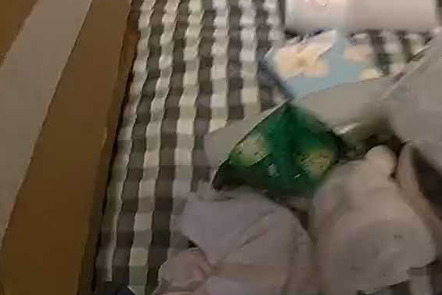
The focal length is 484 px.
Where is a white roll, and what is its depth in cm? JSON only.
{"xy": [369, 238], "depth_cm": 18.7}
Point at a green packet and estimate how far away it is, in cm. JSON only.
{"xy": [283, 152], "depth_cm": 20.3}
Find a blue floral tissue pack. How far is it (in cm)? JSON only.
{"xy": [322, 65], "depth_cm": 27.0}
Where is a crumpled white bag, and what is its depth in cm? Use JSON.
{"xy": [228, 292], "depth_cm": 18.5}
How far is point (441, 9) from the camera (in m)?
0.32
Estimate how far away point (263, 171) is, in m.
0.20
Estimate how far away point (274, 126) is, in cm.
20.6
